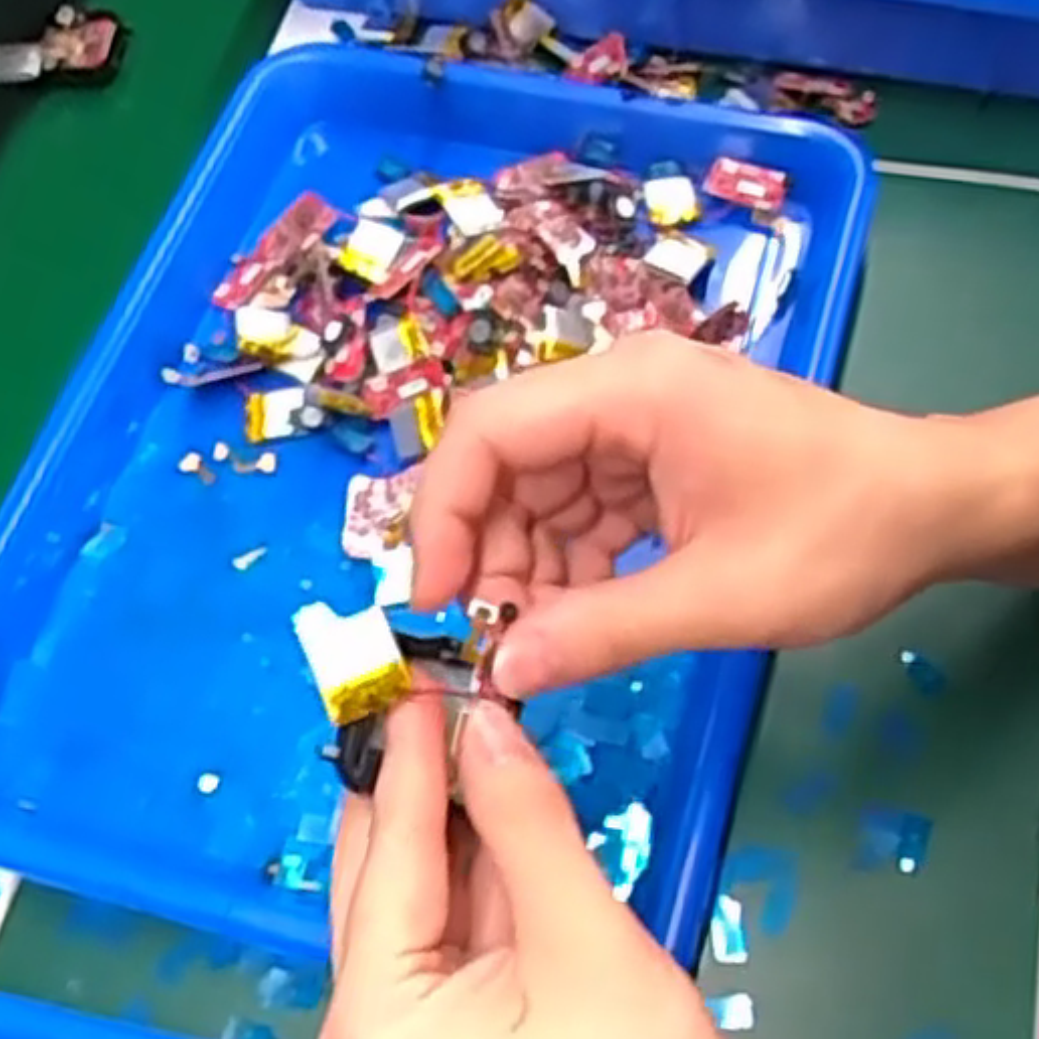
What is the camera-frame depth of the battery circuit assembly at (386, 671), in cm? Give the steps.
Opposite edges: (312, 680), (493, 642)
Physical size across the view ≈ 4.1 cm
Apparent size = √((493 − 312)² + (680 − 642)²) = 185 px
Focal length ≈ 1300 px
Depth = focal length × physical size / apparent size = 1300 × 4.1 / 185 = 28.8 cm
